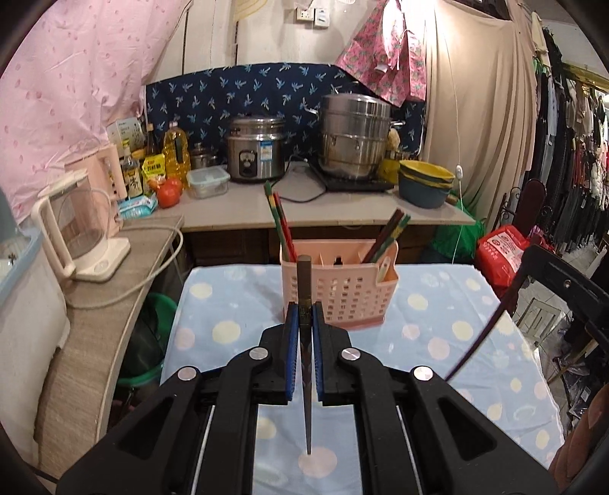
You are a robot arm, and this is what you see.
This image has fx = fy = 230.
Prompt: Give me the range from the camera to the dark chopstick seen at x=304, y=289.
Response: Depth: 11.4 cm.

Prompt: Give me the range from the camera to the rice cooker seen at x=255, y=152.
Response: Depth: 81.5 cm.

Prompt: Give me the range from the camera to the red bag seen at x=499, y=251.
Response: Depth: 84.4 cm.

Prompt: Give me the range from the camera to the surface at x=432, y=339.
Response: Depth: 36.9 cm.

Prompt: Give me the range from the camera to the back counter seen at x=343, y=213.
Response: Depth: 72.8 cm.

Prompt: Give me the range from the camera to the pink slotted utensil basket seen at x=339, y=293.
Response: Depth: 34.6 cm.

